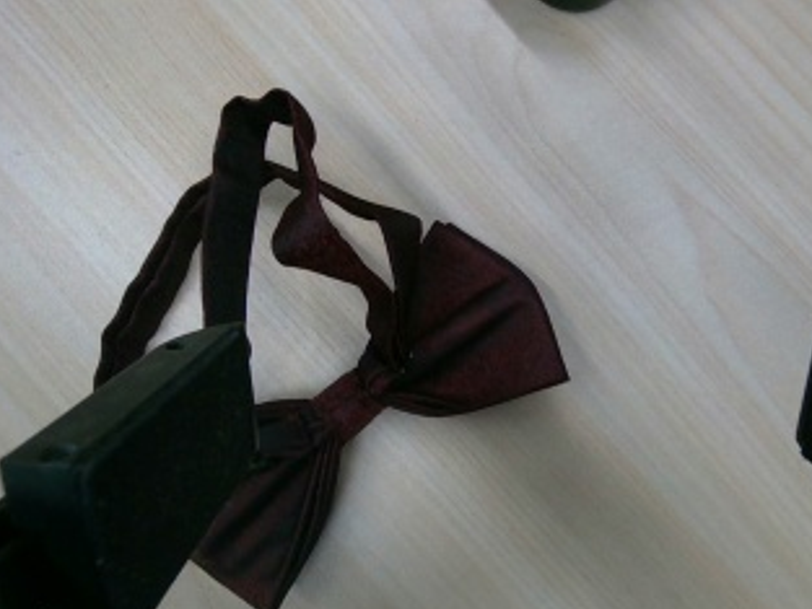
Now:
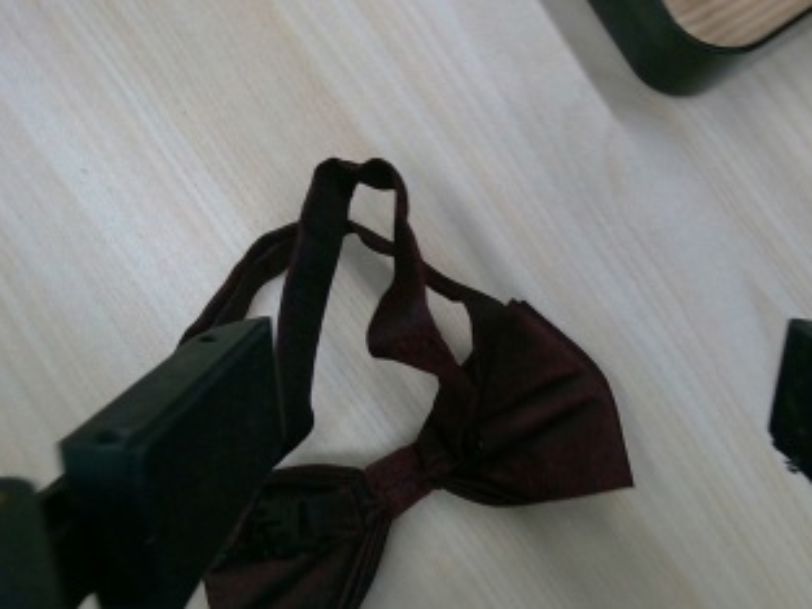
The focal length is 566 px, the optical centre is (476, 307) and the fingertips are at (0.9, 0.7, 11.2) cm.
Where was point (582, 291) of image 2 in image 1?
[507, 208]
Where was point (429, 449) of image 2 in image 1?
[368, 368]
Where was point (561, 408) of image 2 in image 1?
[491, 314]
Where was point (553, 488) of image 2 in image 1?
[492, 392]
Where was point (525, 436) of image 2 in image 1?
[460, 346]
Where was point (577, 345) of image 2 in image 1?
[506, 259]
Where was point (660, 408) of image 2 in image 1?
[596, 310]
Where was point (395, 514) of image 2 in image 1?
[347, 437]
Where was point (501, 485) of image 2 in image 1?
[444, 397]
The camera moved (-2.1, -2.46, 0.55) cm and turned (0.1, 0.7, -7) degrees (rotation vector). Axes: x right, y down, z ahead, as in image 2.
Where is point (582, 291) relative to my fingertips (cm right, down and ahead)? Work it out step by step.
Match in image 1: (507, 208)
Lens distortion: small
Without the rotation = (507, 208) rotated by (-0.1, -0.7, 7) degrees = (512, 213)
Shift in y = 213 - 291 = -78 px
Pixels from centre = 213 - 307 = -94 px
Depth = (focal length * move down - pixels from centre * move ahead) / shift = (566 * (-2.46) - (-94) * 0.55) / (-78) = (-1392.36 - (-51.7)) / (-78) = -1340.66 / (-78) = 17.2 cm
Right of the camera = (x - centre x) * depth / focal length = (582 - 476) * 17.2 / 566 = 3.2 cm
Down from the camera = (y - centre y) * depth / focal length = (291 - 307) * 17.2 / 566 = -0.5 cm
Offset = (right, down, depth) - fingertips = (3.2, -0.5, 17.2) - (0.9, 0.7, 11.2) = (2.3, -1.2, 6.0) cm
Is that point where the fingertips would close? no
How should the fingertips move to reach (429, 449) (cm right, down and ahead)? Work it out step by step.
Match in image 1: (368, 368)
Lens distortion: small
Without the rotation = (368, 368) rotated by (-0.1, -0.7, 7) degrees = (354, 355)
Shift in y = 355 - 449 = -94 px
Pixels from centre = 355 - 307 = 48 px
Depth = (focal length * move down - pixels from centre * move ahead) / shift = (566 * (-2.46) - 48 * 0.55) / (-94) = (-1392.36 - 26.4) / (-94) = -1418.76 / (-94) = 15.1 cm
Right of the camera = (x - centre x) * depth / focal length = (429 - 476) * 15.1 / 566 = -1.3 cm
Down from the camera = (y - centre y) * depth / focal length = (449 - 307) * 15.1 / 566 = 3.8 cm
Offset = (right, down, depth) - fingertips = (-1.3, 3.8, 15.1) - (0.9, 0.7, 11.2) = (-2.2, 3.1, 3.9) cm
Is that point where the fingertips would close? no
